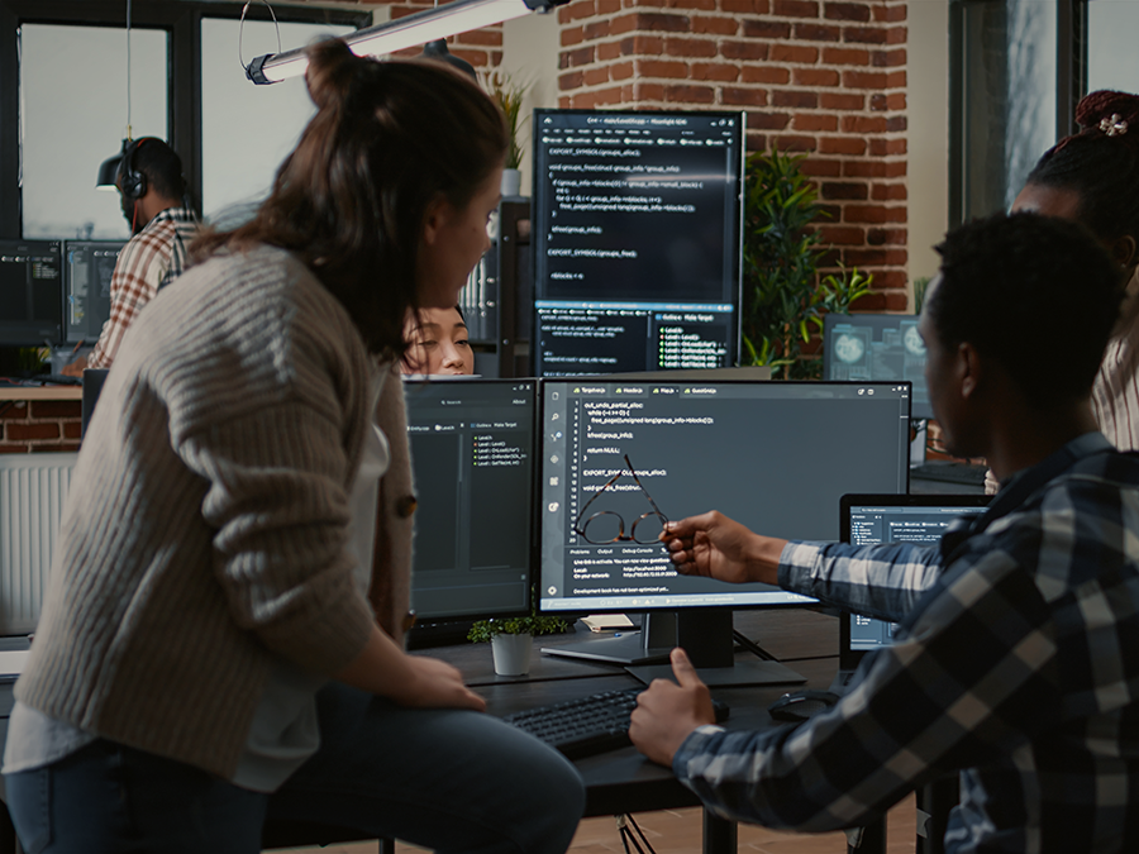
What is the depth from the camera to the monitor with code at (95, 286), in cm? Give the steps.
Opposite edges: (93, 240), (90, 345)
Real size parallel to the image plane: about 39.0 cm
Size in pixels = sqrt((93 - 90)^2 + (345 - 240)^2) = 105 px
Focal length: about 1430 px
Distance from the camera = focal length * real size / size in pixels = 1430 * 39.0 / 105 = 531.1 cm
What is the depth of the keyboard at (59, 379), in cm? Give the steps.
Opposite edges: (30, 378), (82, 379)
Real size parallel to the image plane: about 18.9 cm
Size in pixels = sqrt((82 - 30)^2 + (379 - 378)^2) = 52 px
Distance from the camera = focal length * real size / size in pixels = 1430 * 18.9 / 52 = 519.7 cm
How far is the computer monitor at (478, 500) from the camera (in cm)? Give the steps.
Opposite edges: (472, 379), (472, 617)
Real size parallel to the image plane: about 31.5 cm
Size in pixels = 617 - 379 = 238 px
Distance from the camera = focal length * real size / size in pixels = 1430 * 31.5 / 238 = 189.3 cm
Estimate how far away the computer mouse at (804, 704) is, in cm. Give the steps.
Opposite edges: (768, 712), (839, 697)
Real size parallel to the image plane: about 8.9 cm
Size in pixels = sqrt((839 - 768)^2 + (712 - 697)^2) = 73 px
Distance from the camera = focal length * real size / size in pixels = 1430 * 8.9 / 73 = 174.3 cm
